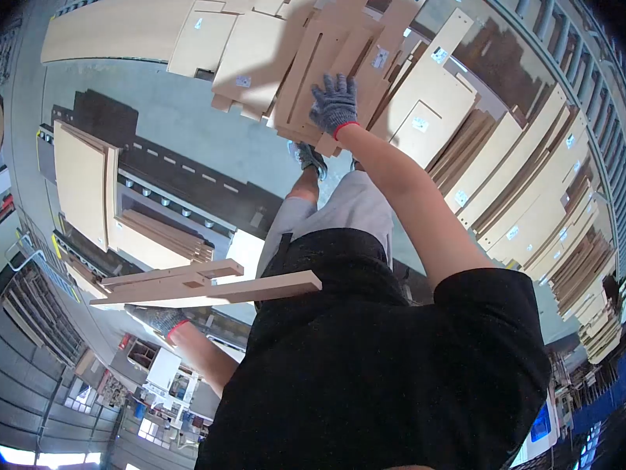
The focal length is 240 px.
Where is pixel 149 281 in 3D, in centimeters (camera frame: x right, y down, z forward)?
(-34.1, 9.4, 41.3)

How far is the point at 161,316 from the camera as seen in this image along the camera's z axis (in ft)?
1.349

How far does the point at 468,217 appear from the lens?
2.433 ft

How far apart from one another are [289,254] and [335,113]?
1.108 feet

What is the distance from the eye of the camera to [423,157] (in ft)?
2.648

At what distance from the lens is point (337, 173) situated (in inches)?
56.66

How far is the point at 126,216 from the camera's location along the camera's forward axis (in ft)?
4.008

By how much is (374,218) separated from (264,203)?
3.555 ft

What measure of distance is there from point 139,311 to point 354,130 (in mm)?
615

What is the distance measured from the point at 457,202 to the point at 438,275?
2.077 feet

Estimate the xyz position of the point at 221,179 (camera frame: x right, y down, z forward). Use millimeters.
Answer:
(-589, -362, 1450)

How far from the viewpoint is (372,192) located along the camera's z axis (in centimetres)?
60.3

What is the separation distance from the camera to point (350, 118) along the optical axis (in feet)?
1.688

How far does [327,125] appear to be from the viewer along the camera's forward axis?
1.751 feet

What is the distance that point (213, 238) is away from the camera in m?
1.335

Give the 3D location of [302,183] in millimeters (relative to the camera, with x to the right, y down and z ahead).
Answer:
(-46, -236, 1094)
